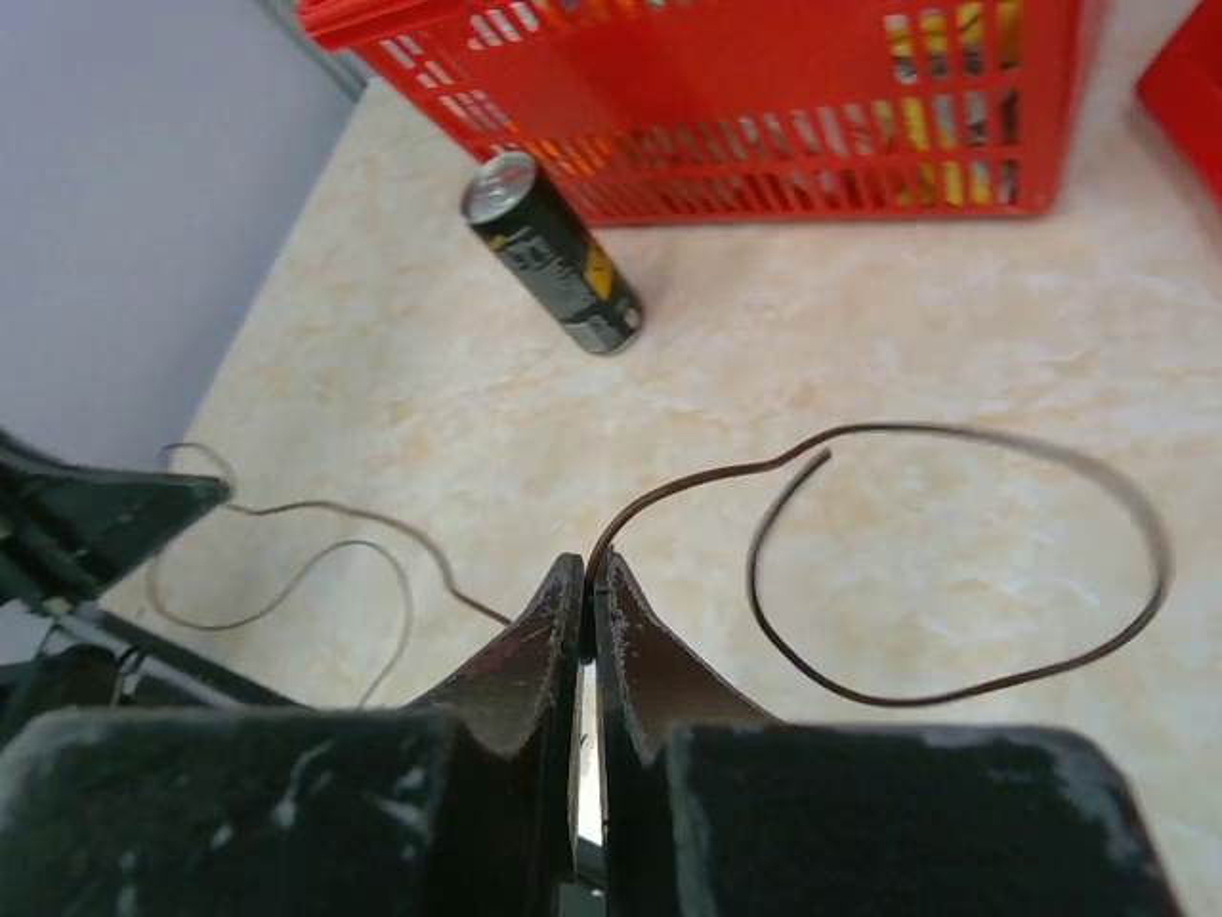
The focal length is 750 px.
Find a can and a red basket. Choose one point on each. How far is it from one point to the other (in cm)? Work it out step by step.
Can: pixel (516, 209), depth ≈ 42.8 cm
Red basket: pixel (663, 109), depth ≈ 43.6 cm
Offset in the image plane ≈ 10.5 cm
Depth offset = 43.6 - 42.8 = 0.8 cm
Total distance = √(offset in the image plane² + depth offset²) = √(10.5² + 0.8²) = 10.5 cm
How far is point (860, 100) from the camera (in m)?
0.378
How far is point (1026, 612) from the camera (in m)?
0.348
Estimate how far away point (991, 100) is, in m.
0.349
